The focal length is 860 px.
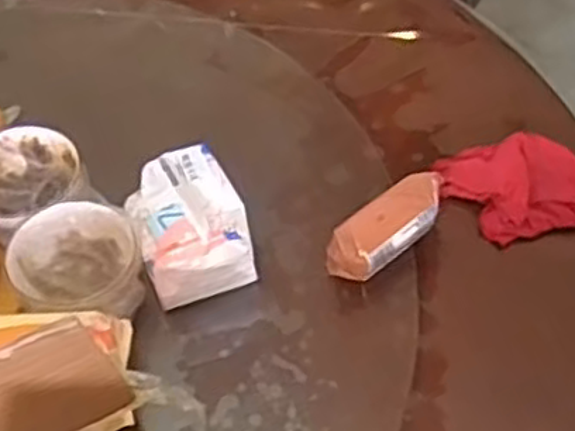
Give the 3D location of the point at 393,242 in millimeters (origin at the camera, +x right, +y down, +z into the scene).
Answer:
(101, 26, 807)

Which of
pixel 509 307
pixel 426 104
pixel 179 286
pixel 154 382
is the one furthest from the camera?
pixel 426 104

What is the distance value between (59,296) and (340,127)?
0.350 metres

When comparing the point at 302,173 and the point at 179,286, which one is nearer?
the point at 179,286

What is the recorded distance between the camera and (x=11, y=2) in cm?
111.7

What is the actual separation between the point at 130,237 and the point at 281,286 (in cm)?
15.4

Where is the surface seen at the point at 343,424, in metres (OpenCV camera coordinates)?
(0.051, 0.189, 0.773)

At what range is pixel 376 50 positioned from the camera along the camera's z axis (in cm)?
106.8

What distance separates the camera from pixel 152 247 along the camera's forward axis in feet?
2.618

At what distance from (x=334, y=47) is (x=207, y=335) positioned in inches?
16.54

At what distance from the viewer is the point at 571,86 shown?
2.156 metres

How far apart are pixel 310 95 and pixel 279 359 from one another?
12.78 inches

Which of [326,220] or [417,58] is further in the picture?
[417,58]

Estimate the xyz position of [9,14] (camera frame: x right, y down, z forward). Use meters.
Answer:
(-0.337, -0.246, 1.108)

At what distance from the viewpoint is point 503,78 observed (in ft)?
3.253

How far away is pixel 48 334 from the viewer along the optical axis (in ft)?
1.885

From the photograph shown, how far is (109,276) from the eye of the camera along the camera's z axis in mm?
806

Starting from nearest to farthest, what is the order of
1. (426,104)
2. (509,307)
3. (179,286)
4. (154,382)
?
(154,382), (179,286), (509,307), (426,104)

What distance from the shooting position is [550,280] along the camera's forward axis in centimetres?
86.6

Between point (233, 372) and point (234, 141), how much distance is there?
284 mm

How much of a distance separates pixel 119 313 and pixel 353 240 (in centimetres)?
21.8

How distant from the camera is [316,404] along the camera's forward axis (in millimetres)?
787
